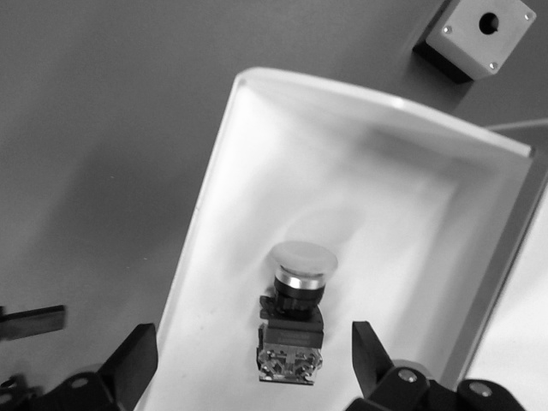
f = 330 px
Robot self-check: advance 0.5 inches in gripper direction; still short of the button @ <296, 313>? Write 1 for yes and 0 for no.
1
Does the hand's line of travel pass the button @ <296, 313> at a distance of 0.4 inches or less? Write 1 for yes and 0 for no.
0
